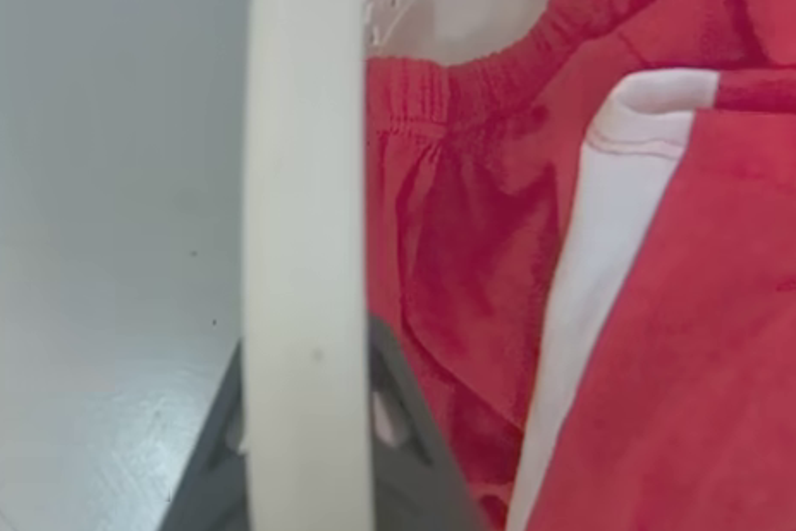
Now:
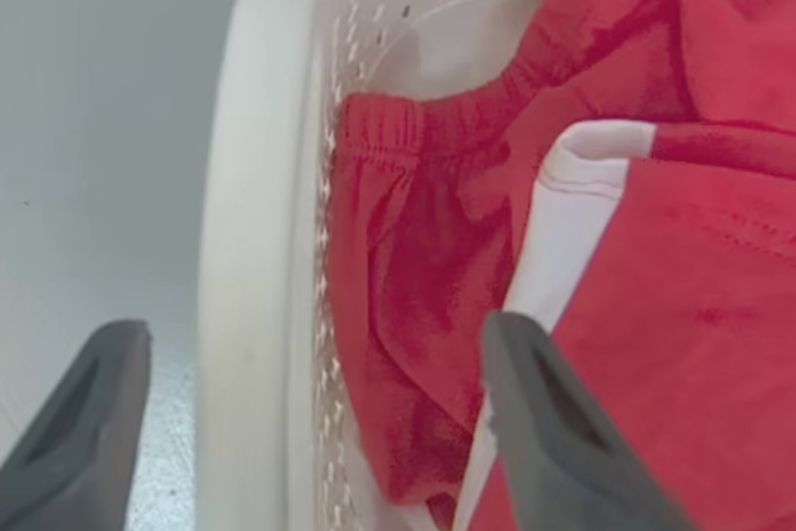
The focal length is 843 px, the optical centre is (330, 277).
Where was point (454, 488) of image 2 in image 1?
[504, 489]
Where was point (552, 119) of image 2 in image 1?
[597, 74]
